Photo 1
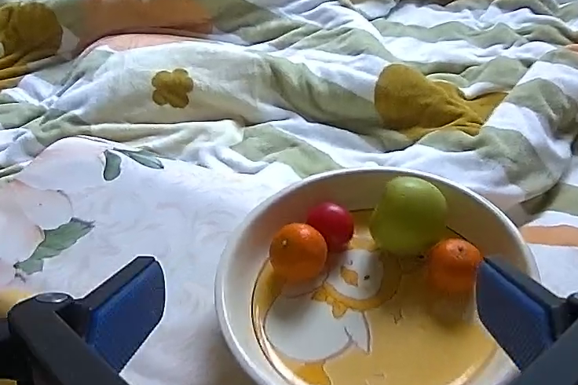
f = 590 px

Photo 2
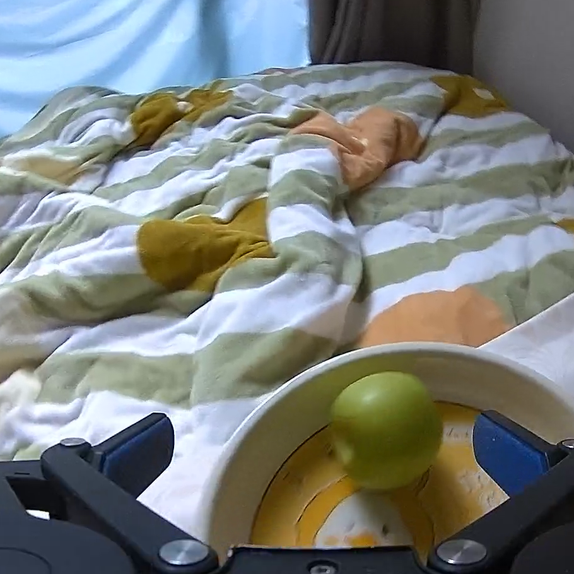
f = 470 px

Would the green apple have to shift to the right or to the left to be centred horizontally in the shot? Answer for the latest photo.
left
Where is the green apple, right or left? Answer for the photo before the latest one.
right
